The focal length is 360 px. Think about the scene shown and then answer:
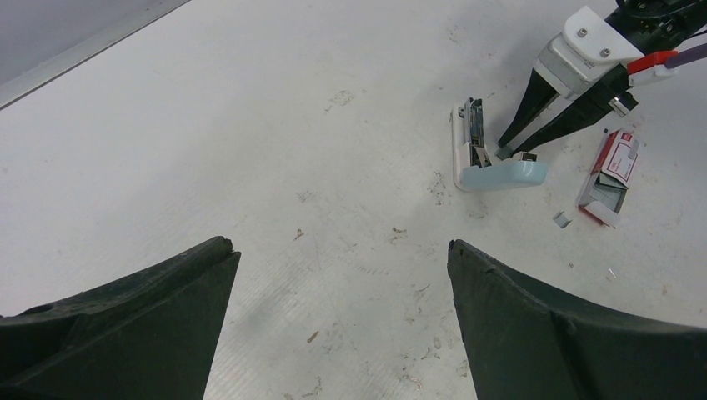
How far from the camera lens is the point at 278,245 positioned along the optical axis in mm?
335

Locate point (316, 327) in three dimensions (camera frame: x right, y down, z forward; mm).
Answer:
(-31, 108, 316)

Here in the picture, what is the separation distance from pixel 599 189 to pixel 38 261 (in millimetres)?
554

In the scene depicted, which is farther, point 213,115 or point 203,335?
point 213,115

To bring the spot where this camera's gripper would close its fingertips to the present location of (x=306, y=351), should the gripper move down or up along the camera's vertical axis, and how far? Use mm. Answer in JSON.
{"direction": "down", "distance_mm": 109}

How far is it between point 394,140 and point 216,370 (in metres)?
0.276

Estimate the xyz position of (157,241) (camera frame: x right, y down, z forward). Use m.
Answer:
(-0.172, 0.033, 0.319)

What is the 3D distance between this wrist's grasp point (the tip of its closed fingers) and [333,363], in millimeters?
200

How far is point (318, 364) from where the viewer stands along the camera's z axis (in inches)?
12.08

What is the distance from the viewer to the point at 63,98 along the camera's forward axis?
349 mm

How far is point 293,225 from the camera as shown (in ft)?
1.126

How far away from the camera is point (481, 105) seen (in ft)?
1.275

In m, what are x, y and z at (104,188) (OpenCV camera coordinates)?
(-0.226, -0.014, 0.327)

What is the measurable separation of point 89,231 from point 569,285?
0.461 m

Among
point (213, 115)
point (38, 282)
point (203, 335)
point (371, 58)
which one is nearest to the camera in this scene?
point (203, 335)

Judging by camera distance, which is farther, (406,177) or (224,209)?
(406,177)

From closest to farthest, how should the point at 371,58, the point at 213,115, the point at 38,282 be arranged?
1. the point at 38,282
2. the point at 213,115
3. the point at 371,58

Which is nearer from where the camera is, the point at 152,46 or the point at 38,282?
the point at 38,282

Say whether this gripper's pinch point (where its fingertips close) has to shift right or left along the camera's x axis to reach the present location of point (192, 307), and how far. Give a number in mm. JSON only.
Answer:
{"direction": "left", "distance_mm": 43}

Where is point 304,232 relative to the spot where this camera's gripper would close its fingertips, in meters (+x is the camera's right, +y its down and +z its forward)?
(-0.039, 0.009, 0.193)

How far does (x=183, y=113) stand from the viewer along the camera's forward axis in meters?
0.363

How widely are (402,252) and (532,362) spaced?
0.898ft

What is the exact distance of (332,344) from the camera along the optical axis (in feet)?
1.031

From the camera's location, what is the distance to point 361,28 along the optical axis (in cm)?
43.5

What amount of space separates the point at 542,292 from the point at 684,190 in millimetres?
495

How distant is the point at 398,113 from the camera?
0.403 m

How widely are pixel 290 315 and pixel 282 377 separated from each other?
0.050m
